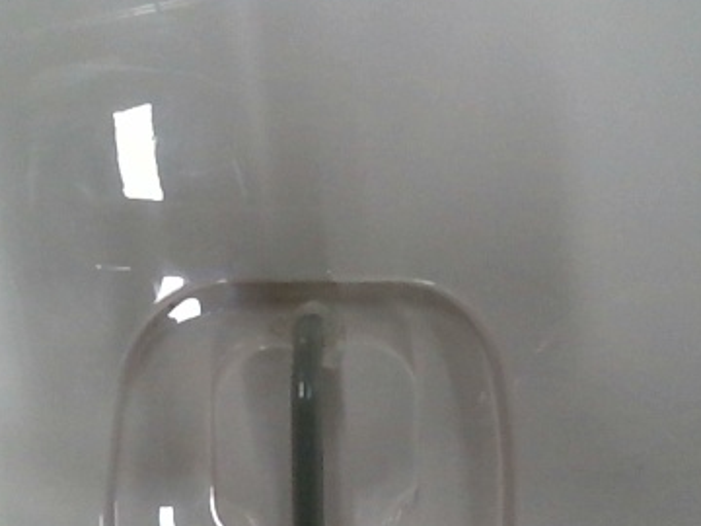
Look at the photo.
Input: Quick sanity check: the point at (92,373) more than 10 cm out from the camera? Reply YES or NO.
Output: YES
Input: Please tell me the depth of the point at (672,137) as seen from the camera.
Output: 20.2 cm
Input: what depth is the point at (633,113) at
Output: 20.1 cm
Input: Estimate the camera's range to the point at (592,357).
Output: 20.9 cm
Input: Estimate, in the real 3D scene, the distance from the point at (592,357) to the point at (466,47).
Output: 9.1 cm
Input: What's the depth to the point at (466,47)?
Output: 19.6 cm
